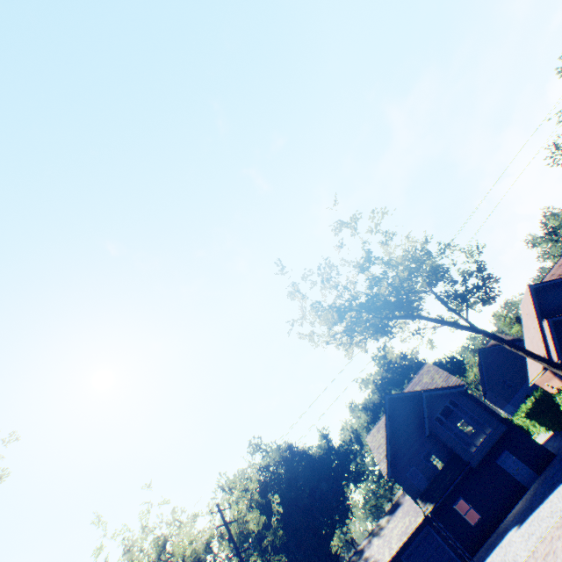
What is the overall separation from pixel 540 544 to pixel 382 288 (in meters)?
15.6

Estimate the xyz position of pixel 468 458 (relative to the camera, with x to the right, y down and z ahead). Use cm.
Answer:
(1481, 1405, 2220)

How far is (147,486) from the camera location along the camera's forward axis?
75.8 ft

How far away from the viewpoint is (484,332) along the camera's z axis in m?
19.0

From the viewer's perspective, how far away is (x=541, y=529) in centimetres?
1403

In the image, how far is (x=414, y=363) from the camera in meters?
66.8

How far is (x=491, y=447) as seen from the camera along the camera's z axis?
22625mm

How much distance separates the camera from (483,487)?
21922 millimetres

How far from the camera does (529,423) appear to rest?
101 ft

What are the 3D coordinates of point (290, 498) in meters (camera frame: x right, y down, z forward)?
(1.56, 36.69, 47.44)

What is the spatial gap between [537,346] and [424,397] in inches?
433

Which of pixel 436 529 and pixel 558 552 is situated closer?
pixel 558 552

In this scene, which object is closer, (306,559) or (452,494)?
(452,494)

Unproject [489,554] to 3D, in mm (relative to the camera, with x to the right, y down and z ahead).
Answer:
(13417, 17598, 18078)

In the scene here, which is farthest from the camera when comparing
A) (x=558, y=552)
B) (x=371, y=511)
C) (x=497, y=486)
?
(x=371, y=511)

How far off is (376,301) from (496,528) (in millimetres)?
19426

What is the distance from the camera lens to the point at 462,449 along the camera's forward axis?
2262cm

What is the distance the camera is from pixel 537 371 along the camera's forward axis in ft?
86.1

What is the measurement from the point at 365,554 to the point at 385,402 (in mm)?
13590

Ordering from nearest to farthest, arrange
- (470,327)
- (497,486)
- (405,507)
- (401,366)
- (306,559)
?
(470,327)
(497,486)
(405,507)
(306,559)
(401,366)

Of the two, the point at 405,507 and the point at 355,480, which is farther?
the point at 355,480

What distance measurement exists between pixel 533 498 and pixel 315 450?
42.1 metres

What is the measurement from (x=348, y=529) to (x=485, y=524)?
45643mm
